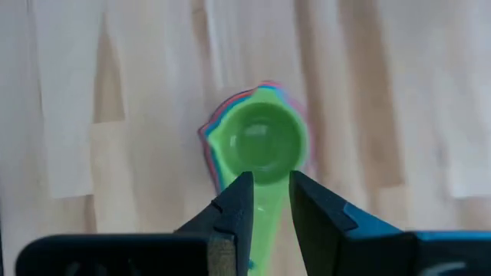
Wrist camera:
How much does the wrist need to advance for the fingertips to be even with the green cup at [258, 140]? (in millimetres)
Approximately 90 millimetres.
